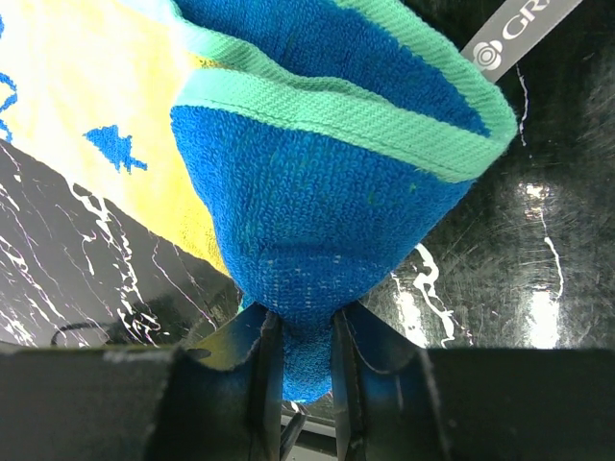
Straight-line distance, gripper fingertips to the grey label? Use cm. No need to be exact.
11 cm.

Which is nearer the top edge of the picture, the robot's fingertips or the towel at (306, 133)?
The towel at (306, 133).

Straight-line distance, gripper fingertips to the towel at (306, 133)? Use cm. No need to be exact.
8 cm.

